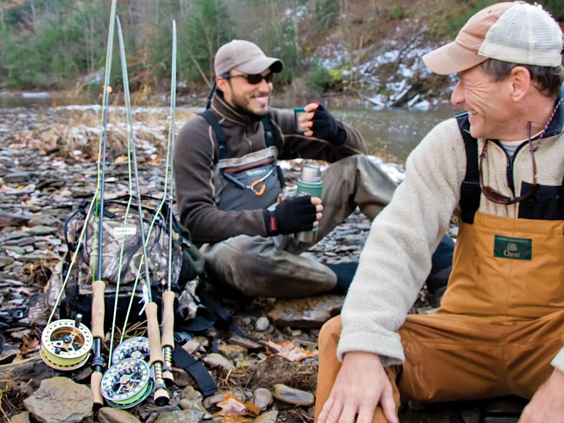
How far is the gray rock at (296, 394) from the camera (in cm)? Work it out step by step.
Edge pixels: (273, 390), (314, 402)
Actual size ≈ 19.8 cm
Size in pixels = √((314 - 273)² + (402 - 390)²) = 43 px
Focal length ≈ 550 px
Depth = focal length · actual size / size in pixels = 550 · 19.8 / 43 = 253.3 cm
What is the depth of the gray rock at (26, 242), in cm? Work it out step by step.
Edge pixels: (15, 243), (35, 239)
Actual size ≈ 16.1 cm
Size in pixels = √((35 - 15)² + (243 - 239)²) = 20 px
Depth = focal length · actual size / size in pixels = 550 · 16.1 / 20 = 442.8 cm
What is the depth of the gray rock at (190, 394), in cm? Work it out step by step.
Edge pixels: (180, 395), (202, 396)
Actual size ≈ 10.3 cm
Size in pixels = √((202 - 180)² + (396 - 395)²) = 22 px
Depth = focal length · actual size / size in pixels = 550 · 10.3 / 22 = 257.5 cm
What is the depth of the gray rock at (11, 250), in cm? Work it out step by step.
Edge pixels: (1, 248), (25, 250)
Actual size ≈ 18.0 cm
Size in pixels = √((25 - 1)² + (250 - 248)²) = 24 px
Depth = focal length · actual size / size in pixels = 550 · 18.0 / 24 = 412.5 cm
